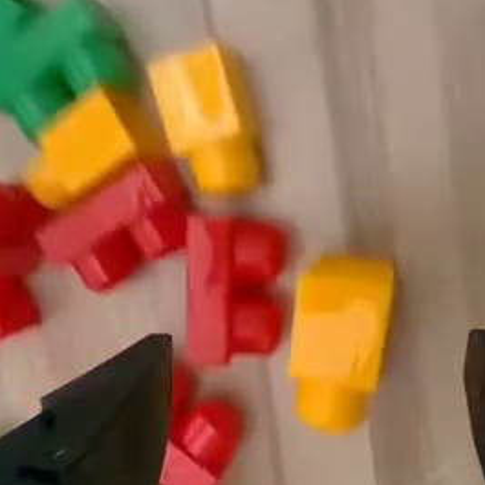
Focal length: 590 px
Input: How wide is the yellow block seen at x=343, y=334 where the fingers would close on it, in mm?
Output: It measures about 32 millimeters.
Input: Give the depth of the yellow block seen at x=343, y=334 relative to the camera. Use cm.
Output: Roughly 20.4 centimeters from the viewpoint.
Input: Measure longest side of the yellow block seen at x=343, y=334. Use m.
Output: My estimate is 0.066 meters.
